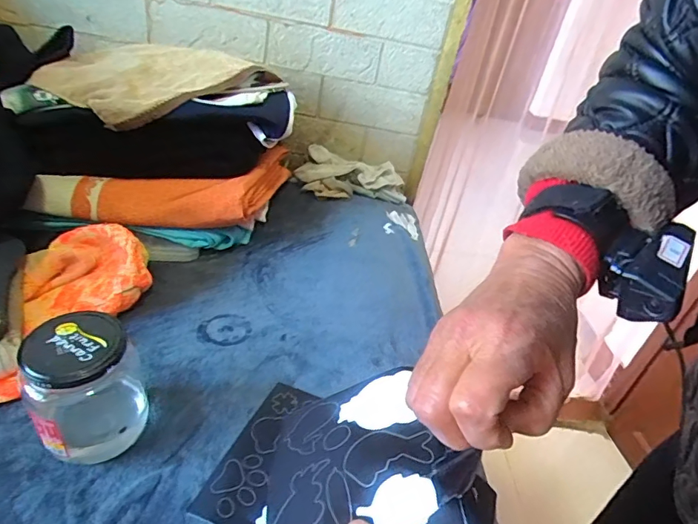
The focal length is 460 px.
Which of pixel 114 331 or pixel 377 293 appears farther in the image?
pixel 377 293

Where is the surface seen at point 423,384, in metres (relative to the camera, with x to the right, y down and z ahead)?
(0.037, 0.060, 0.227)

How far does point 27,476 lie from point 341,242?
0.480 meters

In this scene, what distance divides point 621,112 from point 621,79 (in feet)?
0.098

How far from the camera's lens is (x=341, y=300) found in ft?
1.965

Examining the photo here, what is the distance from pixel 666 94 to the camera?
0.295 metres

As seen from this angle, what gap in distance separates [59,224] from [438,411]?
641mm

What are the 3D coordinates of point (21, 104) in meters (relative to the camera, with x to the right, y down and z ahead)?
(-0.448, -0.215, 0.631)

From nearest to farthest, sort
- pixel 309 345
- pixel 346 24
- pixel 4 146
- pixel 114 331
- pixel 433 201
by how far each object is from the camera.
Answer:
pixel 114 331 < pixel 309 345 < pixel 4 146 < pixel 346 24 < pixel 433 201

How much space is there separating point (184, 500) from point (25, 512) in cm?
11.7

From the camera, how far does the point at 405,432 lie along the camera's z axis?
11.69 inches

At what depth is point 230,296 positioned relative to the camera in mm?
602

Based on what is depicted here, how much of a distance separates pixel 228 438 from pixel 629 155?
389mm

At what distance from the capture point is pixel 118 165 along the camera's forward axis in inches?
25.63

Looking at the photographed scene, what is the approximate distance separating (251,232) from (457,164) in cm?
59.1

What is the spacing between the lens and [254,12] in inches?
36.90

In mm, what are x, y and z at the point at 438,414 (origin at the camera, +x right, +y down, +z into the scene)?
(42, 71, 216)

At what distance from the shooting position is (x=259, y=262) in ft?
2.202

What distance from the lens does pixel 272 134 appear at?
2.169 ft

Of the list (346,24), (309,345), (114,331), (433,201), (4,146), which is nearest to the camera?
(114,331)

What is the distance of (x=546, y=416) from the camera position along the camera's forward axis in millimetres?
234
